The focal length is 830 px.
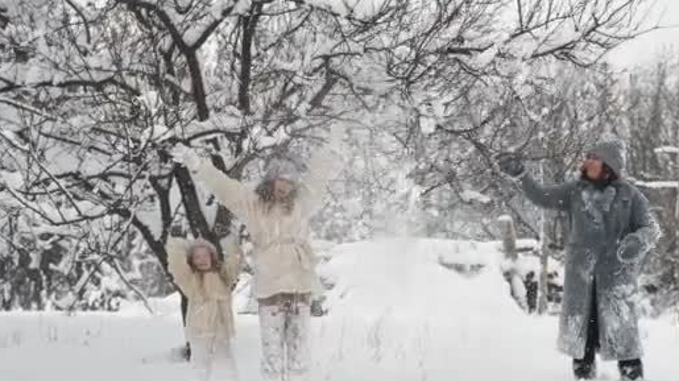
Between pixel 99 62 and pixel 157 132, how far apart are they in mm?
1200

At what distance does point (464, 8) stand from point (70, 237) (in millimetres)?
3862

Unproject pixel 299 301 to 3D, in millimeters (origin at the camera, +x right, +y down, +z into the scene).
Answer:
(-230, 642, 4796)

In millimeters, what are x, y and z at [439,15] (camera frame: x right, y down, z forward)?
(658, -1151, 5444)

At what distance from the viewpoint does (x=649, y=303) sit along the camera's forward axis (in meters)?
20.8

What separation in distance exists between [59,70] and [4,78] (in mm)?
392

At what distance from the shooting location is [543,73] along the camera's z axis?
25.8ft

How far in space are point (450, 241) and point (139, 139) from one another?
1225 cm

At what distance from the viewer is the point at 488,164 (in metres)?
6.29

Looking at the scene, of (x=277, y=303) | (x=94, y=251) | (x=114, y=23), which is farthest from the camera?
(x=114, y=23)

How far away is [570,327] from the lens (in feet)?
16.9

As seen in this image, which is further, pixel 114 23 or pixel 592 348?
pixel 114 23

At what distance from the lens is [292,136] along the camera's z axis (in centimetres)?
556

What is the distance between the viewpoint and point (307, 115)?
5.89m

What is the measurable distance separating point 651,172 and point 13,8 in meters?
24.8

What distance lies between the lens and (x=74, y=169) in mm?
6354

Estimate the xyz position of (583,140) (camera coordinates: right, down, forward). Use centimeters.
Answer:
(234, -48, 795)

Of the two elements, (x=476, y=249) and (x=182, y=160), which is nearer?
(x=182, y=160)

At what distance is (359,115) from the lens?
651cm

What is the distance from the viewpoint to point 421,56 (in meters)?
5.38

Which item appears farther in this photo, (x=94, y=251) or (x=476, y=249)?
(x=476, y=249)

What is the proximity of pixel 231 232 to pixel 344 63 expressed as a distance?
5.63ft

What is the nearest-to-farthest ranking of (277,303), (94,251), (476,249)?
(277,303)
(94,251)
(476,249)
